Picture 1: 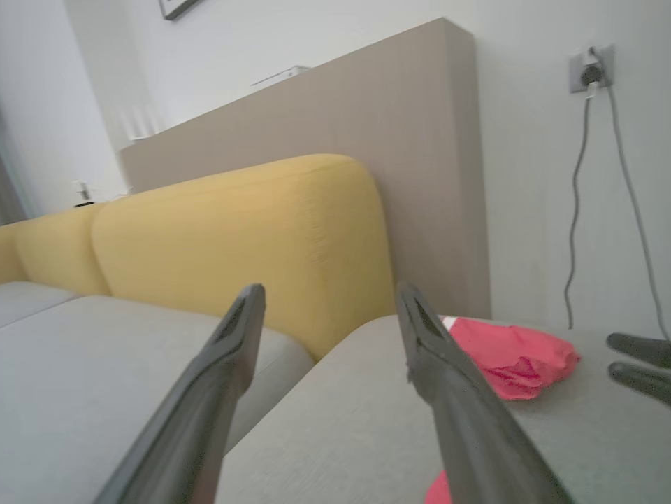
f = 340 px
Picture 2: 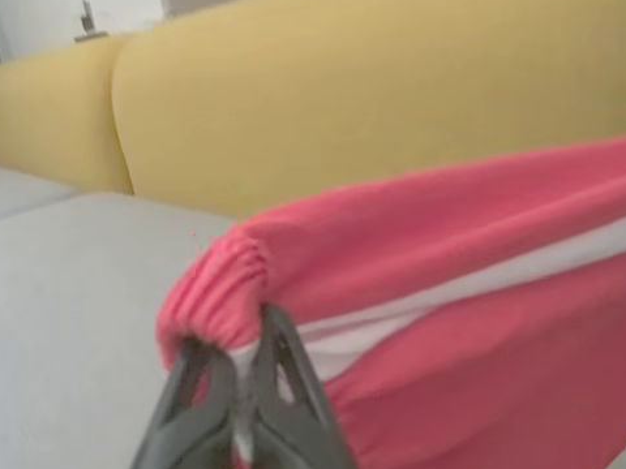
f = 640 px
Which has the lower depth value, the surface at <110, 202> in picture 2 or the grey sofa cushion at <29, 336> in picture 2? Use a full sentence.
Comparing the surface at <110, 202> in picture 2 with the grey sofa cushion at <29, 336> in picture 2, the nearer to the camera is the grey sofa cushion at <29, 336> in picture 2.
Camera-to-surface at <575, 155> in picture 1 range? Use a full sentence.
Seen from the camera, the surface at <575, 155> in picture 1 lies at a depth of 32.9 inches.
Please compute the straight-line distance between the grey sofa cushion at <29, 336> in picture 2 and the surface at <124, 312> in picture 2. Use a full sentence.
The distance separating the grey sofa cushion at <29, 336> in picture 2 and the surface at <124, 312> in picture 2 is roughly 4.3 inches.
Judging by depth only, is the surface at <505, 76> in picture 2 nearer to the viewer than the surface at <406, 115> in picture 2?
yes
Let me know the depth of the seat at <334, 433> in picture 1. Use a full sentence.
The distance from the camera to the seat at <334, 433> in picture 1 is 14.6 inches.
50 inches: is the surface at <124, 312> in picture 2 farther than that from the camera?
no
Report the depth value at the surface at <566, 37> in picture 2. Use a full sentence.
Seen from the camera, the surface at <566, 37> in picture 2 lies at a depth of 24.5 inches.
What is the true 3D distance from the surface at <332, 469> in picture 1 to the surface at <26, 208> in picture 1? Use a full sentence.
The estimated distance from the surface at <26, 208> in picture 1 to the surface at <332, 469> in picture 1 is 135.8 inches.
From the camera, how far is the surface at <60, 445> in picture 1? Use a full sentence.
Along the camera's viewing axis, the surface at <60, 445> in picture 1 is 17.7 inches out.
